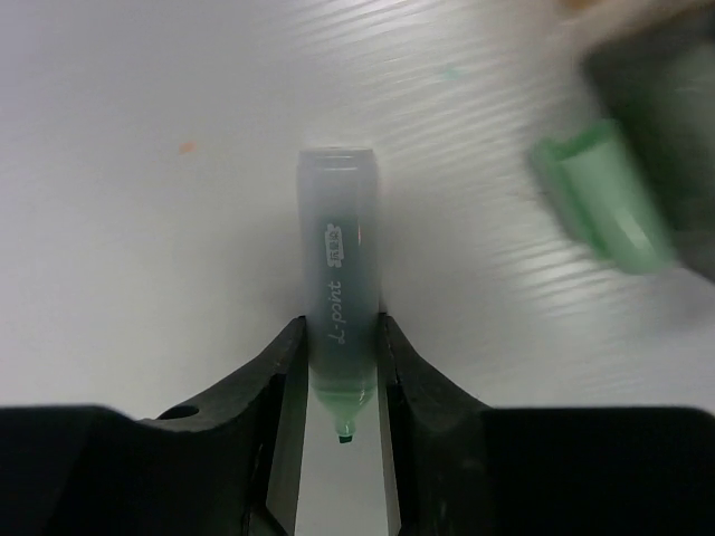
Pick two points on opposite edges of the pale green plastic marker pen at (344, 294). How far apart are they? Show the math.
Physical span ≈ 2.3 cm
Endpoints: (306, 295), (378, 294)
Span in the image = √((378 − 306)² + (295 − 294)²) = 72 px
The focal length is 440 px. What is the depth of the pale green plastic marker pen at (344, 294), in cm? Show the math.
Distance from the camera = focal length × physical span / span in the image = 440 × 2.3 / 72 = 14.1 cm
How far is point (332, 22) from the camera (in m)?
0.123
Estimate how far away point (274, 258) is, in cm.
14.9
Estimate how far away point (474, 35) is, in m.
0.120
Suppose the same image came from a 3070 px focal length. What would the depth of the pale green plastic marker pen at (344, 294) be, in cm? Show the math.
Distance from the camera = focal length × physical span / span in the image = 3070 × 2.3 / 72 = 98.1 cm
